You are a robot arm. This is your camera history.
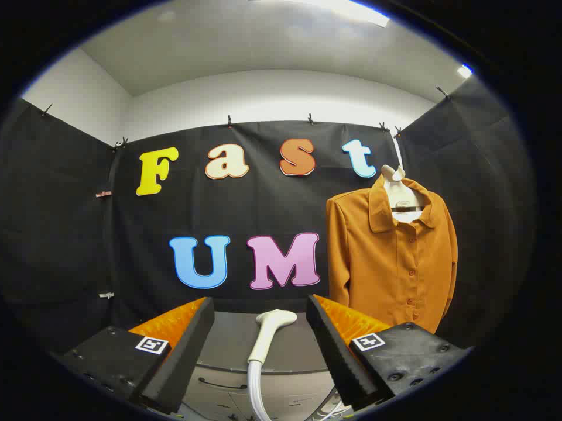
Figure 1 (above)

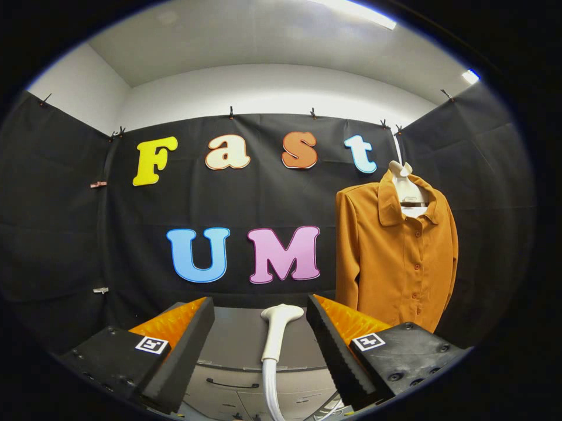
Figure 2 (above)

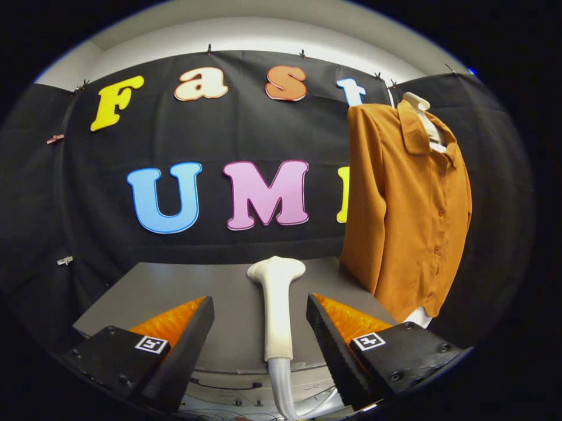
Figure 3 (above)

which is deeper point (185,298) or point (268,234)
Point (268,234)

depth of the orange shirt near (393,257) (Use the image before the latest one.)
~40.2 centimetres

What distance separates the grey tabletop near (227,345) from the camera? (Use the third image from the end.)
~33.3 centimetres

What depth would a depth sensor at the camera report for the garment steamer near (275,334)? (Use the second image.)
~31.6 centimetres

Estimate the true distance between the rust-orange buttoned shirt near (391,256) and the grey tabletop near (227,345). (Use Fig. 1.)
~46.7 centimetres

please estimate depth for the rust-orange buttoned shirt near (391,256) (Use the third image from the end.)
~40.4 centimetres

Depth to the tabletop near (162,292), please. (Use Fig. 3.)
~28.2 centimetres

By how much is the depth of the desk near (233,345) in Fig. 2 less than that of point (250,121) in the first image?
74.5 centimetres

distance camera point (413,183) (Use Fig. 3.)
~29.9 centimetres

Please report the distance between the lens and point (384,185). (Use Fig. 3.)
~29.4 centimetres

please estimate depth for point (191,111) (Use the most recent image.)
~61.8 centimetres

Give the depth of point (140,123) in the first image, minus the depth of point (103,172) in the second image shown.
25.5 centimetres

